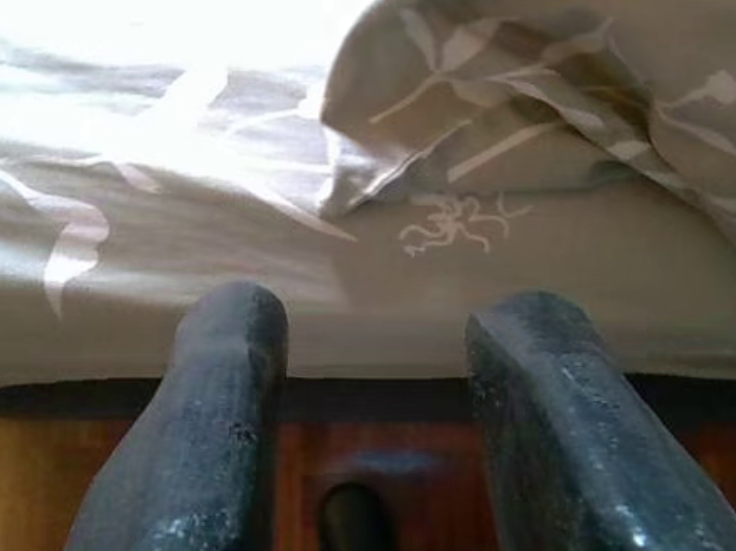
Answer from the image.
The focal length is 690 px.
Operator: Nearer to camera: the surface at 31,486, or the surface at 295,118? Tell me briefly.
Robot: Closer: the surface at 295,118
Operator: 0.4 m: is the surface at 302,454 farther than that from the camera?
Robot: Yes
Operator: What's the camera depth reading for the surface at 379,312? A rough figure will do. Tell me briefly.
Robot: Somewhere near 0.29 m.
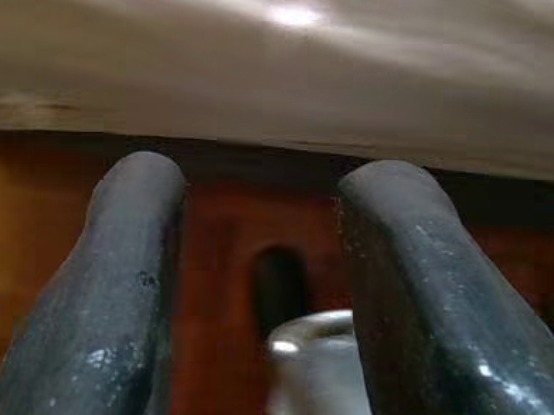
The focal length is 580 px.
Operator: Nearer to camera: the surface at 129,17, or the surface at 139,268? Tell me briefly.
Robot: Closer: the surface at 139,268
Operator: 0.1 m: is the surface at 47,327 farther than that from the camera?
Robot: No
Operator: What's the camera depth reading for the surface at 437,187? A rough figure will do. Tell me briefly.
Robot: Somewhere near 0.09 m.
